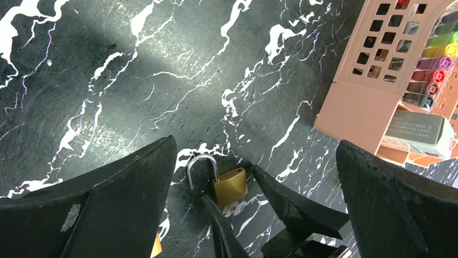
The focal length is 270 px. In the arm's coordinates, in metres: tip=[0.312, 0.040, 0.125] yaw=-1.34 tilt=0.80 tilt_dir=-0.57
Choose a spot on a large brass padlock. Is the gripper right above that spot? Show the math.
Large brass padlock: at (230, 189)
Spot straight below the gripper: (180, 94)
Offset right in the image ≈ 0.039 m
Offset up in the image ≈ -0.108 m
Image right, in the arm's axes = (cos(yaw), sin(yaw)) = (cos(-1.34), sin(-1.34)) = (0.229, -0.973)
Image up, in the arm's axes = (-sin(yaw), cos(yaw)) = (0.973, 0.229)
Move = offset right * image right + offset up * image up = 0.039 * (0.229, -0.973) + (-0.108) * (0.973, 0.229) = (-0.096, -0.063) m
Goal = tip + move = (0.312, 0.040) + (-0.096, -0.063) = (0.216, -0.023) m
Length of the move = sqrt((-0.096)^2 + (-0.063)^2) = 0.115 m
Lined up (within 0.02 m)? 0.115 >= 0.02, so no
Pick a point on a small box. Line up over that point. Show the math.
Small box: at (418, 134)
Spot straight below the gripper: (180, 94)
Offset right in the image ≈ 0.199 m
Offset up in the image ≈ -0.049 m
Image right, in the arm's axes = (cos(yaw), sin(yaw)) = (cos(-1.34), sin(-1.34)) = (0.229, -0.973)
Image up, in the arm's axes = (-sin(yaw), cos(yaw)) = (0.973, 0.229)
Move = offset right * image right + offset up * image up = 0.199 * (0.229, -0.973) + (-0.049) * (0.973, 0.229) = (-0.002, -0.205) m
Goal = tip + move = (0.312, 0.040) + (-0.002, -0.205) = (0.310, -0.165) m
Length of the move = sqrt((-0.002)^2 + (-0.205)^2) = 0.205 m
Lined up before moving (within 0.02 m)? 0.205 >= 0.02, so no
